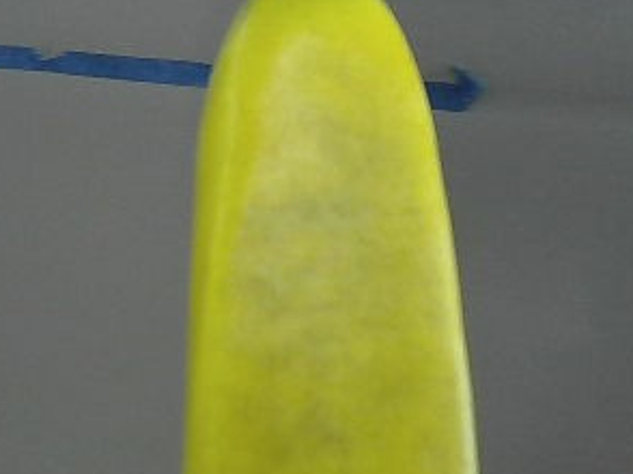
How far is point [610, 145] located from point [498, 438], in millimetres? roughly 106 millimetres
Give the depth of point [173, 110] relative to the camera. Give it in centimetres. roughly 39.1 centimetres
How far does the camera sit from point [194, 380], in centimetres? roughly 13.1 centimetres
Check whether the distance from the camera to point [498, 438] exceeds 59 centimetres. no
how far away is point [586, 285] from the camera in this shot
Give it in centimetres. roughly 34.4 centimetres
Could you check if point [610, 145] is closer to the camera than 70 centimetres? yes
